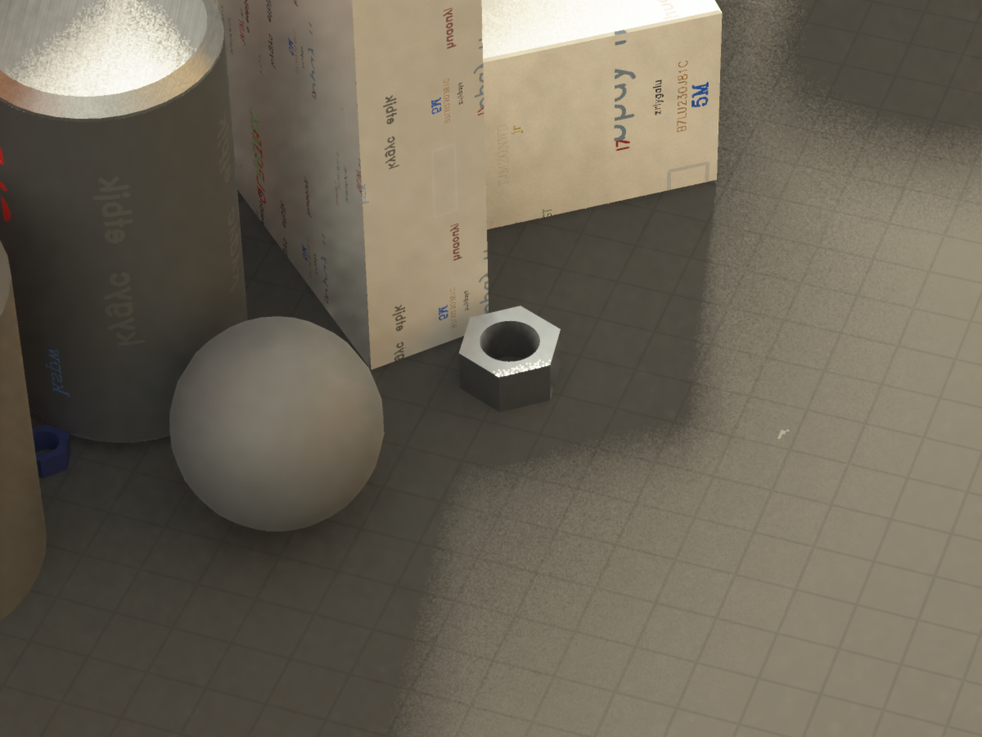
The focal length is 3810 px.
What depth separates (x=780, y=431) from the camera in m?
1.045

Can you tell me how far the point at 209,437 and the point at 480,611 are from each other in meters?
0.084

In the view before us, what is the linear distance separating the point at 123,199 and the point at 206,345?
1.85 inches

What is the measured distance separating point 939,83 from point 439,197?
196 mm

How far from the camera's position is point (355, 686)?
978 millimetres

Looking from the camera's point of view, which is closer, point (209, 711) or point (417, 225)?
point (209, 711)

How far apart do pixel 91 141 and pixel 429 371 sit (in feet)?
0.464

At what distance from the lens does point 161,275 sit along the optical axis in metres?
1.002

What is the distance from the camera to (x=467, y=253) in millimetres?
1054

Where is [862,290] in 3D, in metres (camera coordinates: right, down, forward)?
(0.106, -0.022, 1.086)

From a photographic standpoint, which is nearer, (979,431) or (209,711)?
(209,711)

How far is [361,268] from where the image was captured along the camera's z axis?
1042 millimetres

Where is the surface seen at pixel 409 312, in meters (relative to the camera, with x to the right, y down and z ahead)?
(-0.023, -0.016, 1.057)

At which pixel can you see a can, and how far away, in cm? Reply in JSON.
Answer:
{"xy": [116, 204], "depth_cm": 98.2}

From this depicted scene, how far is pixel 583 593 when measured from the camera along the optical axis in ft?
3.285

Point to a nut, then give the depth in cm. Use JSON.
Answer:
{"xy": [54, 442], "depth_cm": 104.1}

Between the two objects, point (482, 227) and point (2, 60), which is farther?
point (482, 227)

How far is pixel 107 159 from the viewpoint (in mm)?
971

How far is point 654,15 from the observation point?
1078 millimetres
